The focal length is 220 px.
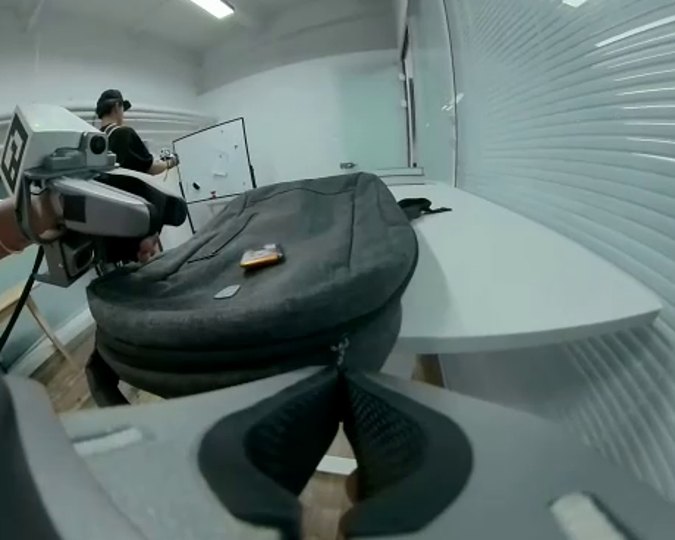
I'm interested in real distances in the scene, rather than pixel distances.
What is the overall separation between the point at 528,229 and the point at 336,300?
432mm

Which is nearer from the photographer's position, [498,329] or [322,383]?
[322,383]

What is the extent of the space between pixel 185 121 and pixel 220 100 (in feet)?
2.158

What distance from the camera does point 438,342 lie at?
15.2cm

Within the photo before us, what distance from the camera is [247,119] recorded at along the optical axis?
2740 mm

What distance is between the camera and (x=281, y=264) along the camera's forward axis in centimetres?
21.7

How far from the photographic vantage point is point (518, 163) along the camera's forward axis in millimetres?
417

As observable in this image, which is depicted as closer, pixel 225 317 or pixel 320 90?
pixel 225 317

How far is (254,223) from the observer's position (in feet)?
1.117

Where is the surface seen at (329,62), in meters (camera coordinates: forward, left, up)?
(2.208, 0.131, 2.678)

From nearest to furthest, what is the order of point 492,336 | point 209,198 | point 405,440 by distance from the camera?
1. point 405,440
2. point 492,336
3. point 209,198

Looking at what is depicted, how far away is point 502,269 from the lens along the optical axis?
0.725 ft

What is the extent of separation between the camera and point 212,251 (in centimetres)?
26.9

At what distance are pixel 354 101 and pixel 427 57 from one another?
165.5 centimetres

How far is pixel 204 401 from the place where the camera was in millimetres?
63

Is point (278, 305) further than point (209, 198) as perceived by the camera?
No

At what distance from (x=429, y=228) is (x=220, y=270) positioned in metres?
0.337

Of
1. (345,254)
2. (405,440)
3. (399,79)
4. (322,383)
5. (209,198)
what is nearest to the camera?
(405,440)

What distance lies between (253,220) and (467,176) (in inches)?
32.52

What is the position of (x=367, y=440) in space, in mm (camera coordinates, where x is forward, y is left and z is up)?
(78, -12, -70)

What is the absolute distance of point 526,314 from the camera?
150 mm

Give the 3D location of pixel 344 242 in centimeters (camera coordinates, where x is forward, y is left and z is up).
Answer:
(23.5, -0.7, 2.9)

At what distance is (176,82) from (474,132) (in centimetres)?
398.4
